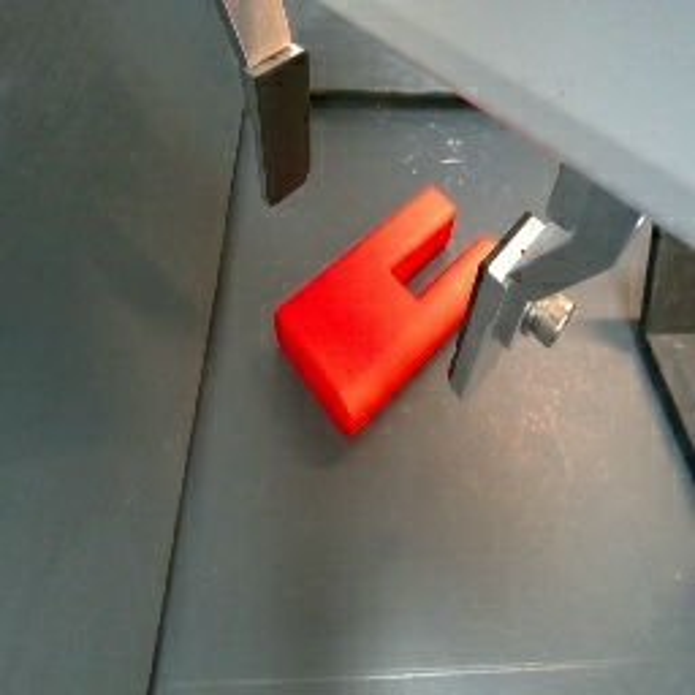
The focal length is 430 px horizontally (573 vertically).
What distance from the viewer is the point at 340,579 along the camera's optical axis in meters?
0.152

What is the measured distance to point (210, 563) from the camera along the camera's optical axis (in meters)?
0.152

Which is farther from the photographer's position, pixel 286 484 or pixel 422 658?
pixel 286 484

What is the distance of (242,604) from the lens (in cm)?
14.7

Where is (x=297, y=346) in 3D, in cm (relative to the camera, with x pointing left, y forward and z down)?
(1.7, 17.5, -0.1)

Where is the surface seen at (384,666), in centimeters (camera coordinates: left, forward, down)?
(-1.5, 14.0, 7.9)

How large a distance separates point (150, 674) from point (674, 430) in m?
0.218

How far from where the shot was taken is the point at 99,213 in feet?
0.525

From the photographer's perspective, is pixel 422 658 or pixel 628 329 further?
pixel 628 329

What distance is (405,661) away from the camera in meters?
0.141

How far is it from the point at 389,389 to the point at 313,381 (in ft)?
0.101

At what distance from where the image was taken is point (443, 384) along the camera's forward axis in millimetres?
190

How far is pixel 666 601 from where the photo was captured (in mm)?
153

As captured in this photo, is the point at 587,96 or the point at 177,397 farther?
the point at 177,397

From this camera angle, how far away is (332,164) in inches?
10.10

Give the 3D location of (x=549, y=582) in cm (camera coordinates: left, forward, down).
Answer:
(-7.7, 15.4, 6.4)

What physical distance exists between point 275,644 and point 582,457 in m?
0.134

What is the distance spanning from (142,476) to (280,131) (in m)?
0.102

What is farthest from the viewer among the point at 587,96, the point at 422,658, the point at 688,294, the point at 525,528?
the point at 688,294

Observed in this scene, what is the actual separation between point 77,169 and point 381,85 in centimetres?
19.0

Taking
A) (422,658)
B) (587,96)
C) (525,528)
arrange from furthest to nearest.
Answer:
1. (525,528)
2. (422,658)
3. (587,96)

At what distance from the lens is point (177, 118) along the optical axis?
0.211 meters

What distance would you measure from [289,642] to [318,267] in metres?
0.130
